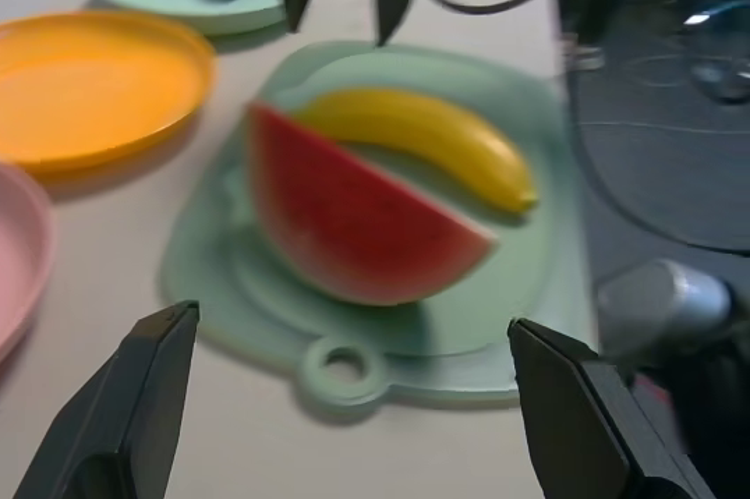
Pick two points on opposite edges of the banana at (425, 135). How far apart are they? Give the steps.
Physical size ≈ 13.4 cm
Endpoints: (327, 95), (532, 179)
Size in pixels = √((532 − 327)² + (179 − 95)²) = 222 px
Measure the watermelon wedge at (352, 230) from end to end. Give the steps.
Physical size ≈ 9.9 cm
Endpoints: (250, 173), (448, 285)
Size in pixels = √((448 − 250)² + (285 − 173)²) = 227 px
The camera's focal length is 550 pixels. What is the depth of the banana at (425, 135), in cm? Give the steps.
Distance from the camera = focal length × physical size / size in pixels = 550 × 13.4 / 222 = 33.2 cm
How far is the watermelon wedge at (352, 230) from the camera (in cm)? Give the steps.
Distance from the camera = focal length × physical size / size in pixels = 550 × 9.9 / 227 = 24.0 cm
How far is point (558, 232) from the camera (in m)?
0.296
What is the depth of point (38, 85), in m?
0.383
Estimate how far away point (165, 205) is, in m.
0.312
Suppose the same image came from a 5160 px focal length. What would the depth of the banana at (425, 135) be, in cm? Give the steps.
Distance from the camera = focal length × physical size / size in pixels = 5160 × 13.4 / 222 = 311.5 cm
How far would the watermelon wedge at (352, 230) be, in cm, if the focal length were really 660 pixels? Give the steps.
Distance from the camera = focal length × physical size / size in pixels = 660 × 9.9 / 227 = 28.8 cm
